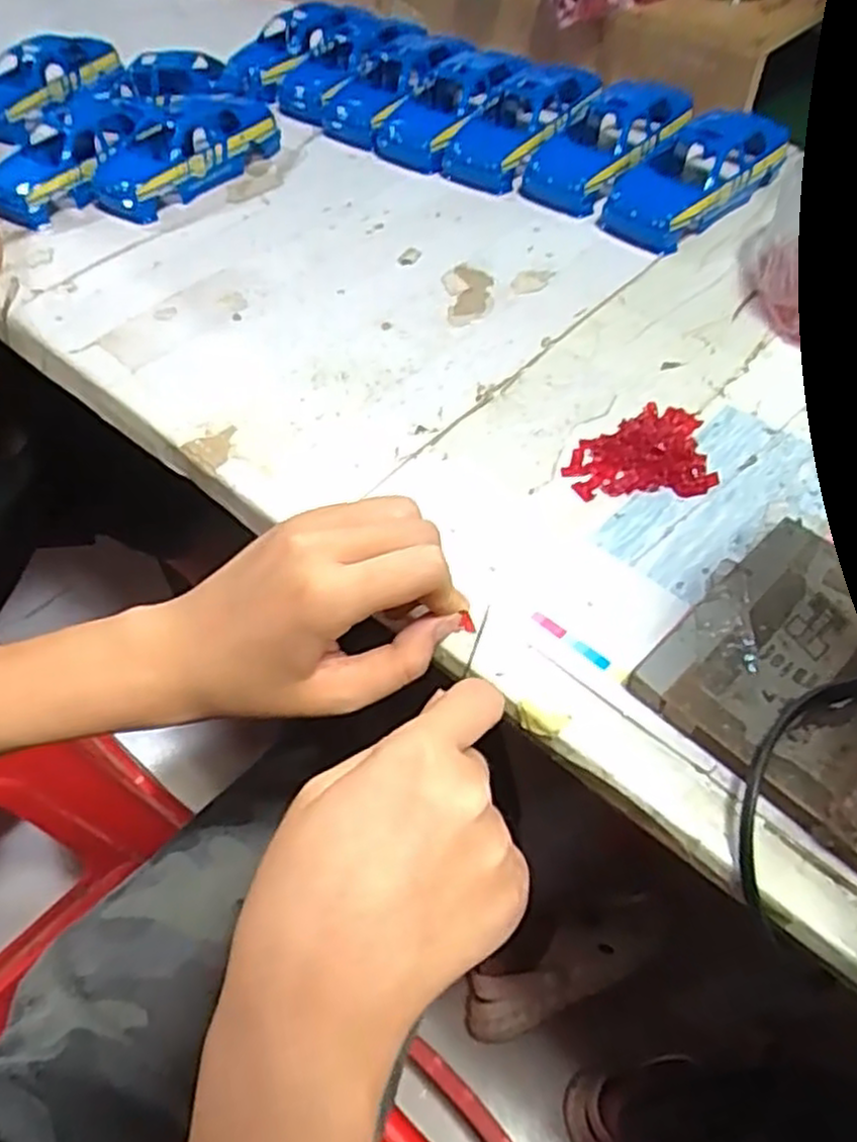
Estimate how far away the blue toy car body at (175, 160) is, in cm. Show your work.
Endpoints: (94, 202), (269, 107)
True size ≈ 13.1 cm
Size in the image = √((269 - 94)² + (202 - 107)²) = 199 px
Focal length ≈ 760 px
Distance from the camera = focal length · true size / size in the image = 760 · 13.1 / 199 = 50.0 cm
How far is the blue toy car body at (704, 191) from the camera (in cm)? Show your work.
Endpoints: (617, 239), (769, 119)
True size ≈ 11.2 cm
Size in the image = √((769 - 617)² + (239 - 119)²) = 194 px
Distance from the camera = focal length · true size / size in the image = 760 · 11.2 / 194 = 43.9 cm
